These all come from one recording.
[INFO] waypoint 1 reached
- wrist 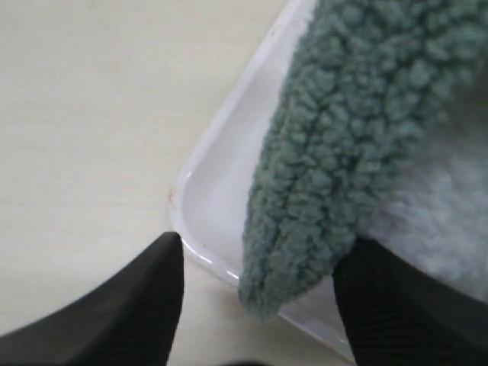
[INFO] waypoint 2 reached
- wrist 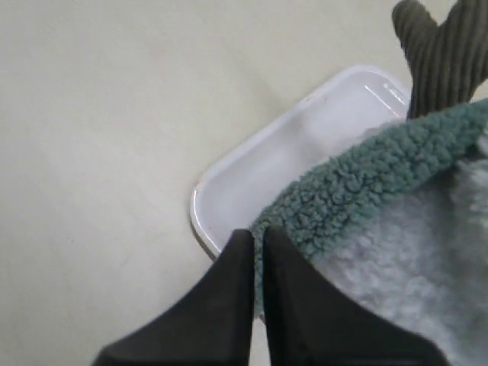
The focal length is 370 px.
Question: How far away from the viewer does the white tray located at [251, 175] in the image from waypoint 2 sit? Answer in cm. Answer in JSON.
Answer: {"answer_cm": 25.5}

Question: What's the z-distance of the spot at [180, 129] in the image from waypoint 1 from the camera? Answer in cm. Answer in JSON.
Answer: {"answer_cm": 21.0}

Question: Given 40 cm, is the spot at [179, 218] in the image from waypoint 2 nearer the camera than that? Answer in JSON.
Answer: {"answer": true}

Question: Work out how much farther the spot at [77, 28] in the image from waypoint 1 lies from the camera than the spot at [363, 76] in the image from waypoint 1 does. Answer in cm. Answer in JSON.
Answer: {"answer_cm": 16.8}

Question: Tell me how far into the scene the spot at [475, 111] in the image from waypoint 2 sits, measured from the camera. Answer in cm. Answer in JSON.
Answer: {"answer_cm": 12.9}

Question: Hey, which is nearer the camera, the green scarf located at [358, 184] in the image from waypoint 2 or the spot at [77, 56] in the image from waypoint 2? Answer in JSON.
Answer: {"answer": "green scarf located at [358, 184] in the image from waypoint 2"}

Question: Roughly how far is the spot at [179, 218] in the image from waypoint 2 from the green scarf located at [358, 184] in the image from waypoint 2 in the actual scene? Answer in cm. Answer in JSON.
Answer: {"answer_cm": 12.9}

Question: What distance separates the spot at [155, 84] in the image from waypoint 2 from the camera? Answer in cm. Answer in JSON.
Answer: {"answer_cm": 26.8}

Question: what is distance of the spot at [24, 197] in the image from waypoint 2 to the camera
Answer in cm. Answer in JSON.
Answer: {"answer_cm": 22.2}

